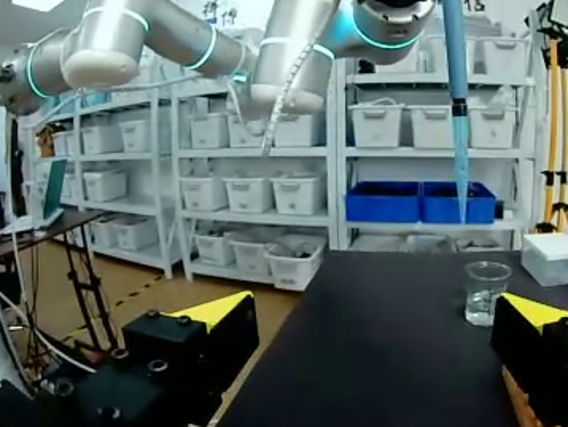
The distance from the camera to point (x=296, y=88) comes out to 38cm.
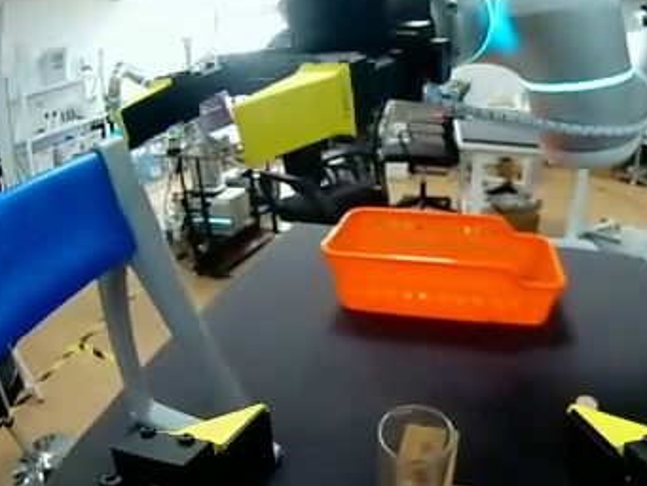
The distance from the camera to point (x=549, y=200) comes out to 303cm.
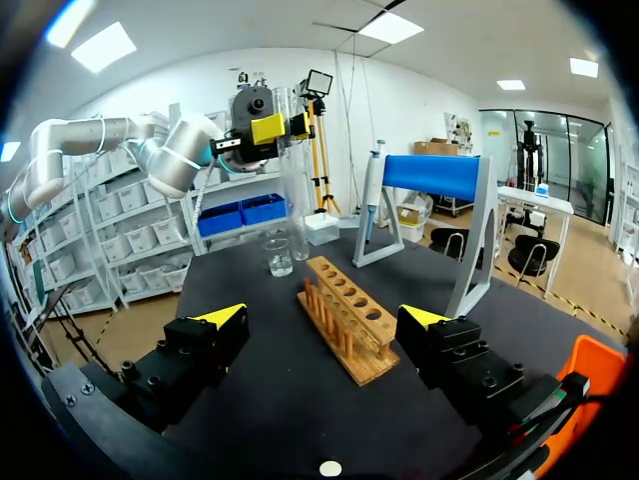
The distance from the camera to point (x=233, y=299) comes out to 45cm.
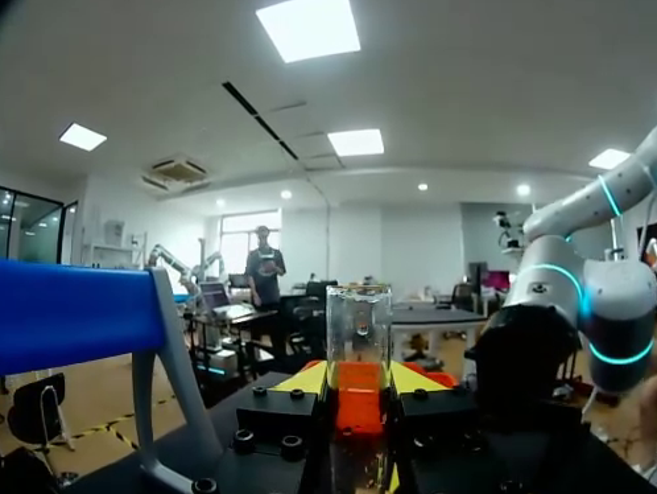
The distance from the camera to point (x=364, y=241) comes out to 525cm.
